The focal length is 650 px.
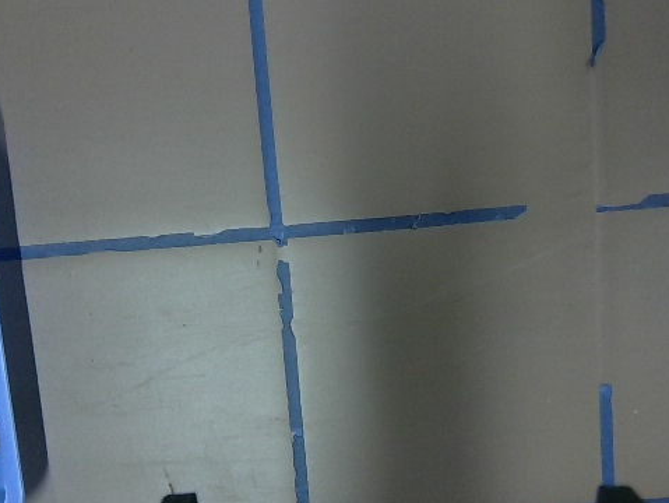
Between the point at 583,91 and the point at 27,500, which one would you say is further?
the point at 27,500

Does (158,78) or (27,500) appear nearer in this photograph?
(158,78)

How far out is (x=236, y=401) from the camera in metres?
0.50

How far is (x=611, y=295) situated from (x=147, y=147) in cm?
36.3

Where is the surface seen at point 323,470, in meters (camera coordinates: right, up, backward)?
(-0.009, -0.171, -0.503)

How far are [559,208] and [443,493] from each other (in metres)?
0.24

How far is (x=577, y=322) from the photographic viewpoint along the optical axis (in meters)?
0.49

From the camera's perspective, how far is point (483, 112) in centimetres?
47.3

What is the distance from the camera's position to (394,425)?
0.50m

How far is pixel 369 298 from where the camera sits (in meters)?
0.49

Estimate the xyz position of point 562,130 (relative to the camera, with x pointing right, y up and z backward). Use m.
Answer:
(0.166, 0.088, -0.474)

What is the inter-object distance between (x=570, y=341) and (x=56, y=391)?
39.6cm

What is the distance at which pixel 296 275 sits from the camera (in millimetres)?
488

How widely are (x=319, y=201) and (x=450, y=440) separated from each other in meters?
0.21

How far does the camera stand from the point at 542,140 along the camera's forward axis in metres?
0.47

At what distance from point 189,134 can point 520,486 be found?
371mm

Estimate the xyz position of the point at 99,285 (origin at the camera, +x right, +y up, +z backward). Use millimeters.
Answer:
(-177, -26, -490)

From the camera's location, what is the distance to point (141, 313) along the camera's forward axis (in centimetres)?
49.2

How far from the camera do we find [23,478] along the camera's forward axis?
0.51 metres

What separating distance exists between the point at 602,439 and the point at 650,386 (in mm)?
55
